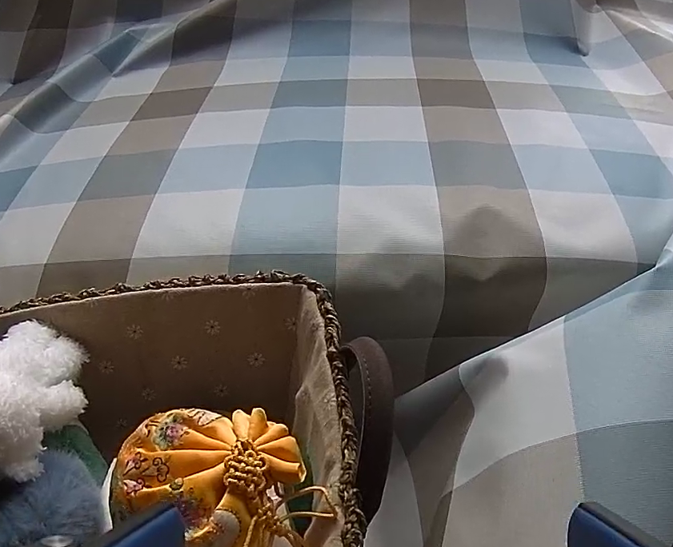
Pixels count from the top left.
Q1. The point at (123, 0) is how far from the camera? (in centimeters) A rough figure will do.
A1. 66 cm

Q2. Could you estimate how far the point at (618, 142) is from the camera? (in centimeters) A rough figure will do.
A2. 44 cm

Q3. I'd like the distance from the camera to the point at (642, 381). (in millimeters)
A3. 203 mm

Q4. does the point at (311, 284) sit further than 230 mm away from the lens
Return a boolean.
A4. true

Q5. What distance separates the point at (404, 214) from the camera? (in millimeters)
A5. 365 mm

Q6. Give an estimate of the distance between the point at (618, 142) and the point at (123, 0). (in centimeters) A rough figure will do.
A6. 58 cm

